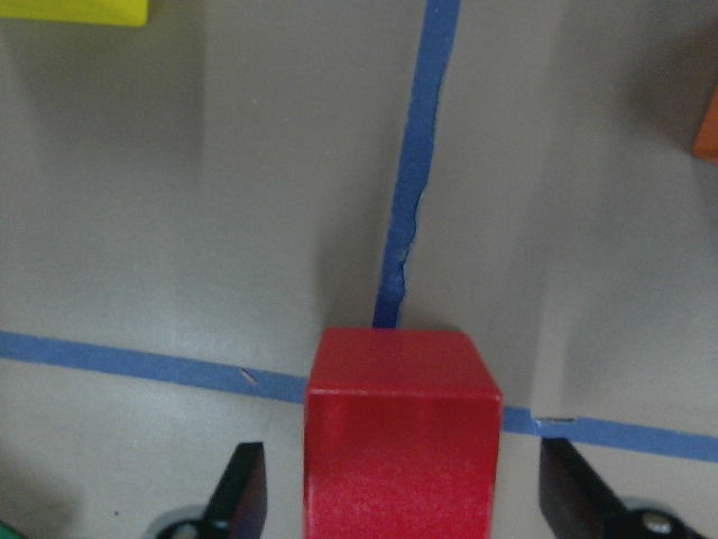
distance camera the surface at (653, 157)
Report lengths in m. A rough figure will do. Looks like 0.16 m.
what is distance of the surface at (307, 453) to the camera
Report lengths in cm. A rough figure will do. I'd say 13 cm.
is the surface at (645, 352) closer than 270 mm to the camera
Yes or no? Yes
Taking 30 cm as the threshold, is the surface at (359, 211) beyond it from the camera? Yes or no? No
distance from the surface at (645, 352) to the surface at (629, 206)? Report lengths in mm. roughly 50 mm
